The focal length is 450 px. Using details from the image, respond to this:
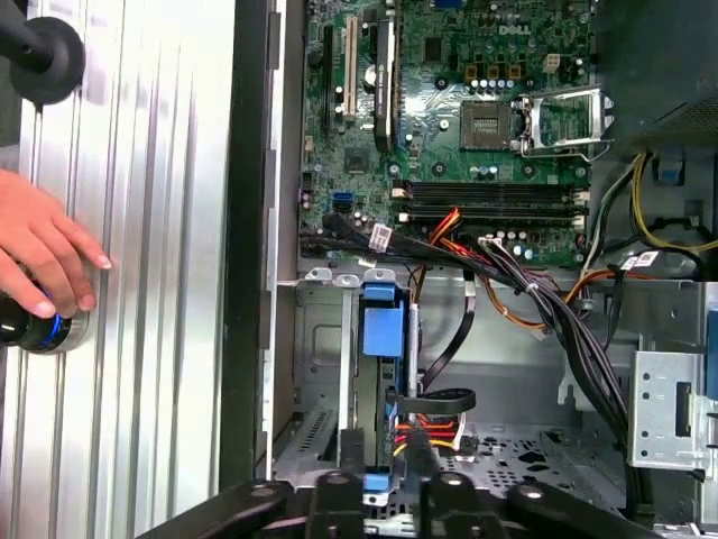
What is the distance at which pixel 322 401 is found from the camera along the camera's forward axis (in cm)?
40.0

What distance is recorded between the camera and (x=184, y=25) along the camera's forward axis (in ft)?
1.379

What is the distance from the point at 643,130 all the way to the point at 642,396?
0.617 ft

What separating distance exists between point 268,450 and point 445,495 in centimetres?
15.8

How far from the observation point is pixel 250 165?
23.5 centimetres

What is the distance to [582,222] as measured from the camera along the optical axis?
35.0 centimetres

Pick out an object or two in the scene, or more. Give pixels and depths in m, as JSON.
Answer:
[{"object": "disk", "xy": [381, 336], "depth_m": 0.244}]

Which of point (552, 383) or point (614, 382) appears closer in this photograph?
point (614, 382)

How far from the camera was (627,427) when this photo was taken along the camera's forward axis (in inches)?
10.18

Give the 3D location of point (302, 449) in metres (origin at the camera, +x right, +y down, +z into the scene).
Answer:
(-0.036, 0.117, 0.297)

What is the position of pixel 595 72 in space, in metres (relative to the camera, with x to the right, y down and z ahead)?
(0.201, -0.170, 0.371)

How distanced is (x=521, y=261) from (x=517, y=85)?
5.83 inches

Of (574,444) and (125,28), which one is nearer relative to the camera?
(574,444)

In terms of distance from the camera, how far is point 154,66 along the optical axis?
42.2cm

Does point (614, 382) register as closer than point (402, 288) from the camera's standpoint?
No

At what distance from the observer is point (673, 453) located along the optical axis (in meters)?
0.228

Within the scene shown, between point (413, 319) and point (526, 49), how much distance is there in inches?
10.63

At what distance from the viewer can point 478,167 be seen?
378 mm
